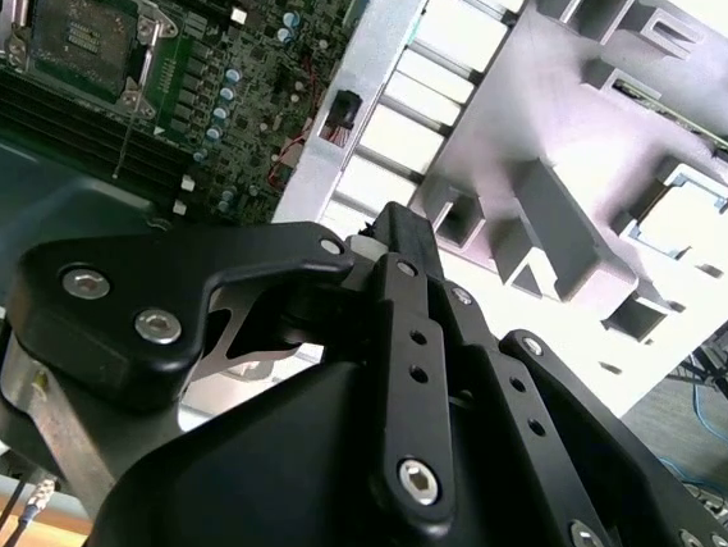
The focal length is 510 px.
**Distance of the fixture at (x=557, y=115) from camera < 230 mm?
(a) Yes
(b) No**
b

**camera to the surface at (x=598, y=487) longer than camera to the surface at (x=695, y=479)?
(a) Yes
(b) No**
b

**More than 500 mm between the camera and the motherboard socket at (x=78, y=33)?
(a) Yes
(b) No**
b

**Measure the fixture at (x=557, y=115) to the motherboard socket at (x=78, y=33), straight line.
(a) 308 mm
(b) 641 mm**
a

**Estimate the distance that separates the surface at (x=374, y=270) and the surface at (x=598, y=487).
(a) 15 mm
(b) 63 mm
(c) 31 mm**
b

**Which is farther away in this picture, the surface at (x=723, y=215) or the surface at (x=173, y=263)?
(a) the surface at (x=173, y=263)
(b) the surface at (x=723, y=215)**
b

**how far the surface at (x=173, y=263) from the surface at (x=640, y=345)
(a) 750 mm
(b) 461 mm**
b

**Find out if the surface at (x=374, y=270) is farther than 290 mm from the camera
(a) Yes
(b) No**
b

